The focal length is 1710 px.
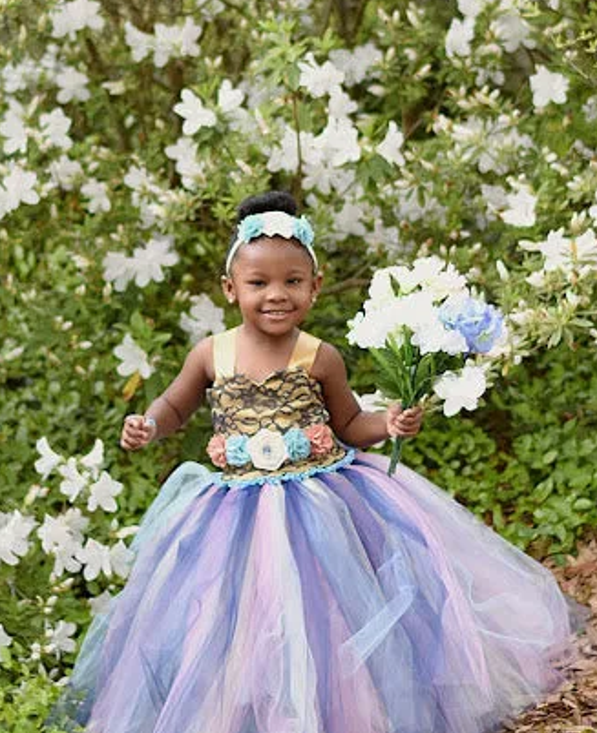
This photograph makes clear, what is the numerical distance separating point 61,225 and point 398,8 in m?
1.33

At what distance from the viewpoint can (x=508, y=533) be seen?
4.91 metres

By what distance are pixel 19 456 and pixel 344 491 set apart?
1504 mm

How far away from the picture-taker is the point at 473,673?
12.5 ft

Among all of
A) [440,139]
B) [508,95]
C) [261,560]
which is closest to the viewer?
[261,560]

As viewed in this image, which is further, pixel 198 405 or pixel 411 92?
pixel 411 92

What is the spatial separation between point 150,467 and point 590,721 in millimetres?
1634

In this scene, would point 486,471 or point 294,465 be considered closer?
point 294,465

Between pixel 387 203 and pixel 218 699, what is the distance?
5.78 ft

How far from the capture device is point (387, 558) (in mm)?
3845

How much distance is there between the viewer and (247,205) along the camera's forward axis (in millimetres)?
3965

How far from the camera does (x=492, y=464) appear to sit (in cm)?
519

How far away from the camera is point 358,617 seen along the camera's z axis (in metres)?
3.78

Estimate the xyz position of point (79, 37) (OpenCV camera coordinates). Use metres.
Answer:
(-0.73, -1.10, 5.64)

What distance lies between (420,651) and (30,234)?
242 centimetres

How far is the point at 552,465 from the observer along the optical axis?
16.9 ft

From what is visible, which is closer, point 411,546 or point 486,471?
point 411,546

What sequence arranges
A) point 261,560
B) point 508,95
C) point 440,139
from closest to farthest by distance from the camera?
1. point 261,560
2. point 440,139
3. point 508,95

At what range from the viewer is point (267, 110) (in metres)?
4.64

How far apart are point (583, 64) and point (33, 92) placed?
193cm

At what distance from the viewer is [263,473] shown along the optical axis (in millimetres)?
3913

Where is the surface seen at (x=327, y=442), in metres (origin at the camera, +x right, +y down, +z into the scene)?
(0.07, 0.17, 3.94)

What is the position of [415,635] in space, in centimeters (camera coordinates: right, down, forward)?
(26, 59, 380)
